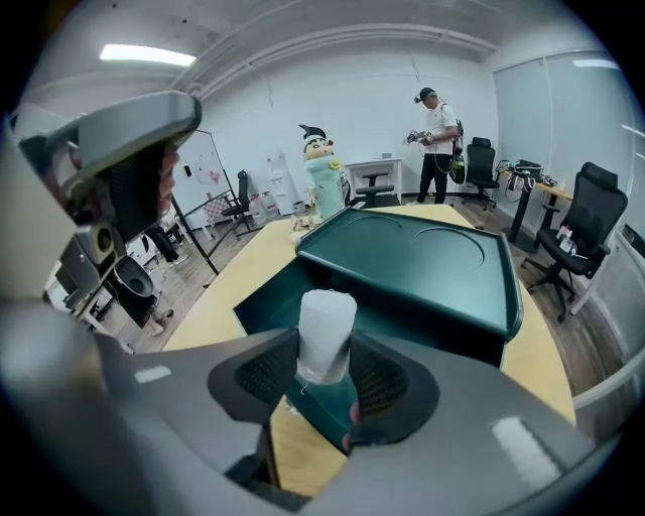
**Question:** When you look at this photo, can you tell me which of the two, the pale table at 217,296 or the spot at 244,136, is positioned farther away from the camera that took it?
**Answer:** the spot at 244,136

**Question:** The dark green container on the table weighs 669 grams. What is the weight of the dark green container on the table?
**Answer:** The dark green container weighs 669 grams.

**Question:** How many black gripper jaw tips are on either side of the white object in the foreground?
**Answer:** Two

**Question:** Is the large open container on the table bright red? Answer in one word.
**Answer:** No

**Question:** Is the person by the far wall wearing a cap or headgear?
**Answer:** Yes, the person has something dark on their head.

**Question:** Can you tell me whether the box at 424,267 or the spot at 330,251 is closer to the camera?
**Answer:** the box at 424,267

